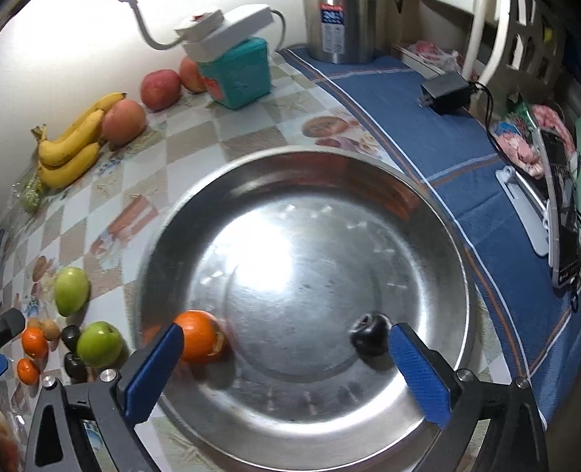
d(the teal box at (242, 75), the steel bowl at (423, 236)): 26.8 centimetres.
closer to camera (the teal box at (242, 75) vs the dark plum at (368, 336)): The dark plum.
estimated 3D distance, the dark plum at (368, 336) to the charger at (445, 91): 31.6 centimetres.
sensor-to-charger at (445, 91) distance: 23.0 centimetres.
the steel bowl at (423, 236) camera depth: 16.3 centimetres.
sensor-to-spot at pixel (376, 202) distance: 18.7 centimetres.
camera range gap the spot at pixel (288, 50) over the spot at pixel (235, 65): 15.7 centimetres.
closer one (the spot at pixel (360, 173), the spot at pixel (260, 64)): The spot at pixel (360, 173).
